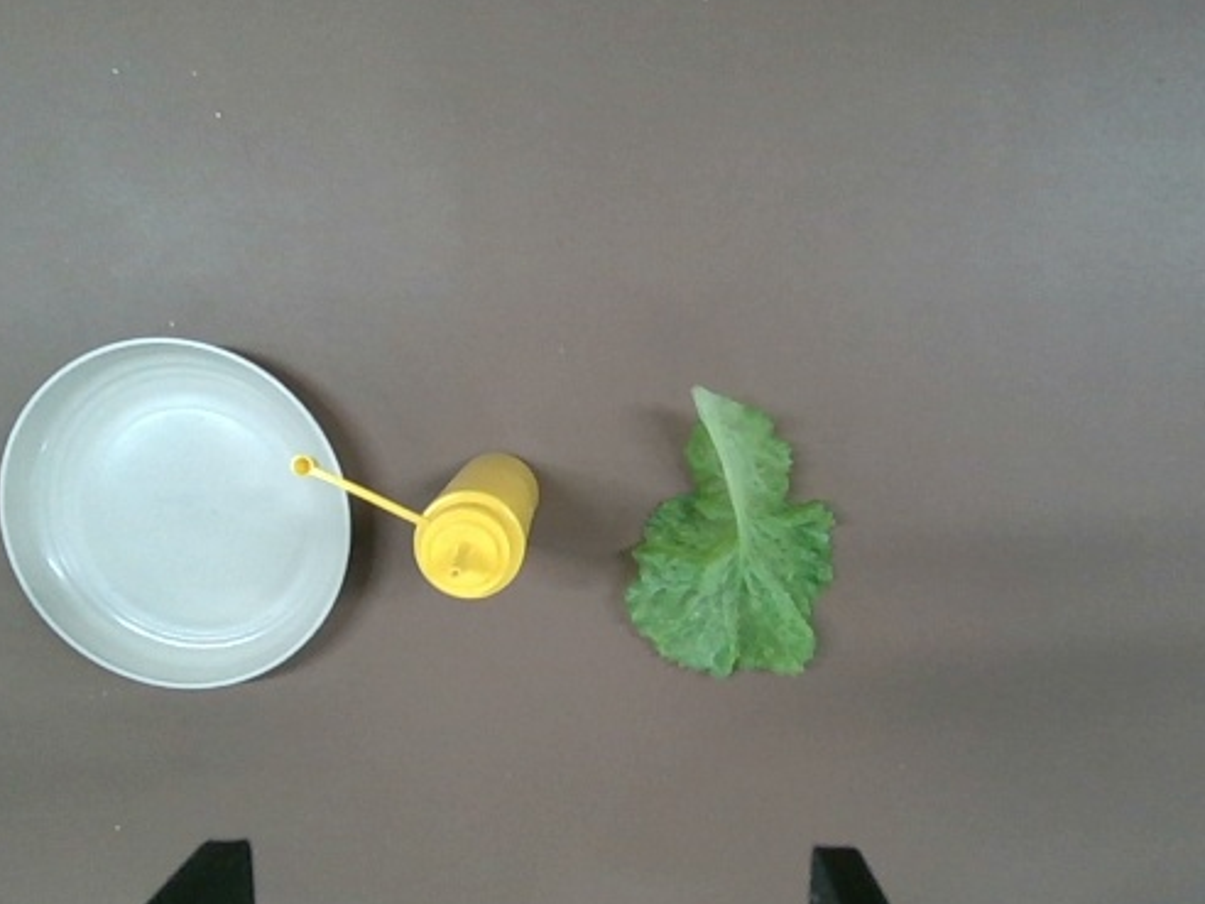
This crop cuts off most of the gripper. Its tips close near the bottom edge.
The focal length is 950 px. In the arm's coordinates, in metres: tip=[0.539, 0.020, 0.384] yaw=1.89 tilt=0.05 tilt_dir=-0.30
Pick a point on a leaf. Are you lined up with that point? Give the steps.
Leaf: at (731, 557)
Spot straight below the gripper: (598, 522)
Error right in the picture ≈ 0.074 m
Error up in the picture ≈ -0.016 m
Picture right, in the arm's axes = (cos(yaw), sin(yaw)) = (cos(1.89), sin(1.89)) = (-0.314, 0.949)
Picture up, in the arm's axes = (-sin(yaw), cos(yaw)) = (-0.949, -0.314)
Move = error right · picture right + error up · picture up = 0.074 · (-0.314, 0.949) + (-0.016) · (-0.949, -0.314) = (-0.008, 0.075) m
Target = tip + move = (0.539, 0.020) + (-0.008, 0.075) = (0.531, 0.095) m
Distance to move = √((-0.008)² + 0.075²) = 0.075 m
Lined up (within 0.02 m)? 0.075 ≥ 0.02, so no
